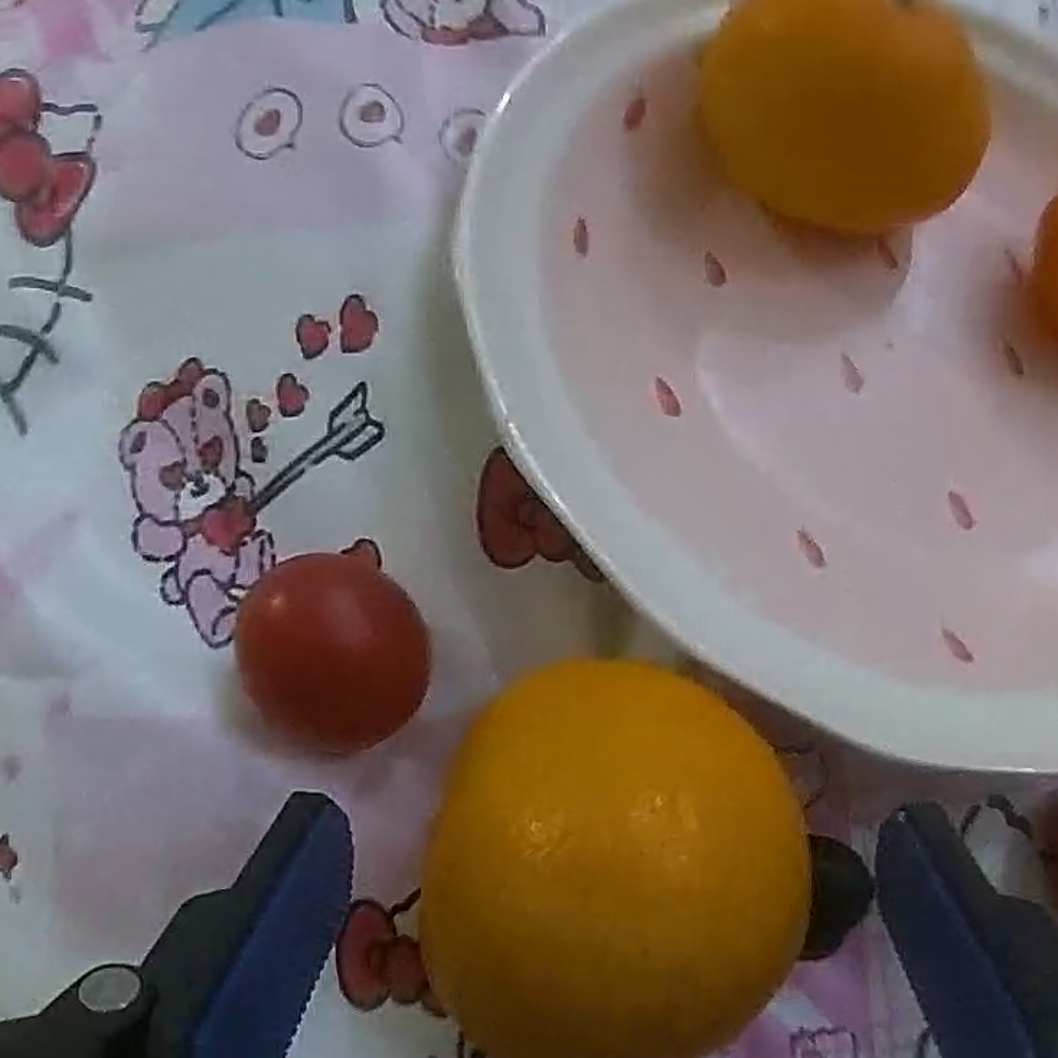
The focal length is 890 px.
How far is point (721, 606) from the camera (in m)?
0.140
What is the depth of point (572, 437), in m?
0.146
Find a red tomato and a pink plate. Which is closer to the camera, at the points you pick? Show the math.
Red tomato: pixel (329, 634), depth ≈ 13.0 cm
Pink plate: pixel (962, 544), depth ≈ 17.2 cm
Depths: 13.0 < 17.2
Answer: red tomato
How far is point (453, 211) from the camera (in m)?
0.165
